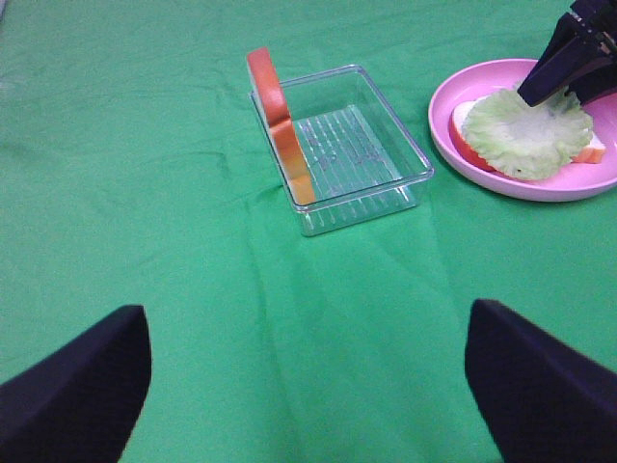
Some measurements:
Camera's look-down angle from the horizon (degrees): 52
